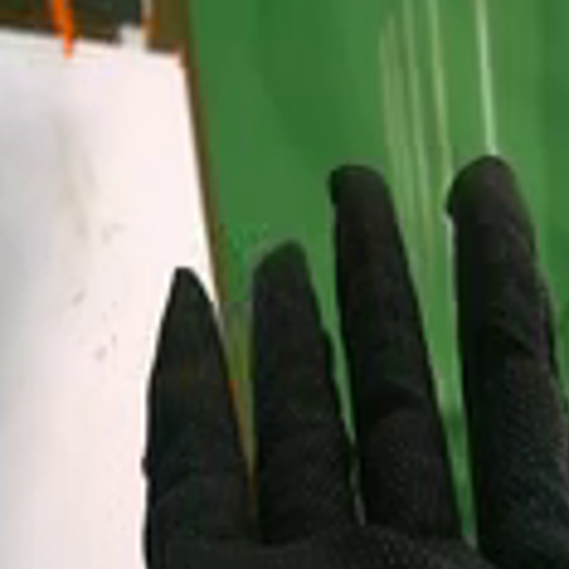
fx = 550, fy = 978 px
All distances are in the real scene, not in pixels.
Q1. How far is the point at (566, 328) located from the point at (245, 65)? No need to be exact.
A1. 0.8 metres

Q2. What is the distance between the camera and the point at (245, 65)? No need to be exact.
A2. 1.3 metres

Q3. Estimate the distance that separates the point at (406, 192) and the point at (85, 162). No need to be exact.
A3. 1.1 metres

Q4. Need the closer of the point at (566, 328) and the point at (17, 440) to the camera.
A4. the point at (17, 440)

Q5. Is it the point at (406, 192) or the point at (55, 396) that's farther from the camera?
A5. the point at (406, 192)

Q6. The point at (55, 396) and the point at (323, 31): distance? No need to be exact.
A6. 1.1 metres

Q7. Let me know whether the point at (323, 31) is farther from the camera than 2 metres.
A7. no

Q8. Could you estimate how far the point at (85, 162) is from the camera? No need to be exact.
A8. 0.3 metres

